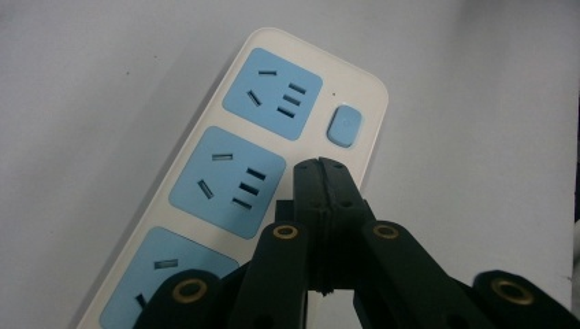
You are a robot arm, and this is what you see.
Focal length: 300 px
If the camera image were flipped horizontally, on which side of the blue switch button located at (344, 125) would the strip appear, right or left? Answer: right
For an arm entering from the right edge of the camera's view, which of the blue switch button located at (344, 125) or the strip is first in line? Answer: the blue switch button
